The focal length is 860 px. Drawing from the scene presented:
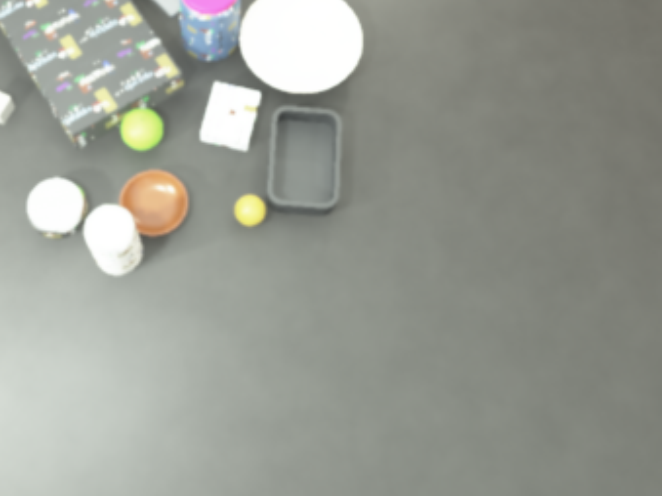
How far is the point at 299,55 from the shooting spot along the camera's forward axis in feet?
4.38

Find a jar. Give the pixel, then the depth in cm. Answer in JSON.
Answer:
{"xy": [209, 10], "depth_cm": 117.6}

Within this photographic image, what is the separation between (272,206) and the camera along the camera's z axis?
1.25 metres

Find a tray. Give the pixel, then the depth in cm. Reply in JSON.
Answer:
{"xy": [303, 161], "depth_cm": 128.7}

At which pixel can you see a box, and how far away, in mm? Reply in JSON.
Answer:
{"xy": [81, 40], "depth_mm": 1238}

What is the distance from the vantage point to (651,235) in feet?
4.36

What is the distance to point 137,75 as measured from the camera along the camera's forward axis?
123.4cm

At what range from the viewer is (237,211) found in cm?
122.4

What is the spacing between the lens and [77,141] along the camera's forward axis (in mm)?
1223

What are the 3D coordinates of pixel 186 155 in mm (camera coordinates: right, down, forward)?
(-217, -139, 1269)

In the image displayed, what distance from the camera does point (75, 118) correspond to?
3.947 feet

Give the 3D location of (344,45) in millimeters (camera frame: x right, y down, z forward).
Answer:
(21, -316, 1335)

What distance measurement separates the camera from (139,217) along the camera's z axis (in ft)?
4.03
